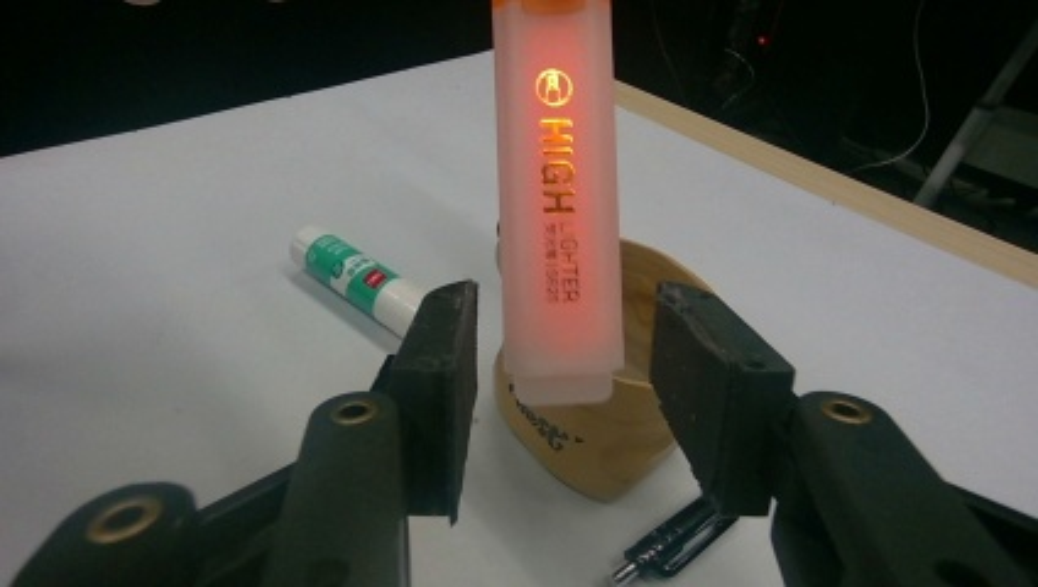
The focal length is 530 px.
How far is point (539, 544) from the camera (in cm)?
19.8
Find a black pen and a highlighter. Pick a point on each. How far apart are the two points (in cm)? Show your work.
Black pen: at (672, 544), depth ≈ 19.2 cm
Highlighter: at (552, 33), depth ≈ 9.1 cm
Difference in the image plane ≈ 14.5 cm
Depth difference = 19.2 - 9.1 = 10.1 cm
Total distance = sqrt(difference in the image plane^2 + depth difference^2) = sqrt(14.5^2 + 10.1^2) = 17.7 cm
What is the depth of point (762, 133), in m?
1.869
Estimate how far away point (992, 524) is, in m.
0.058
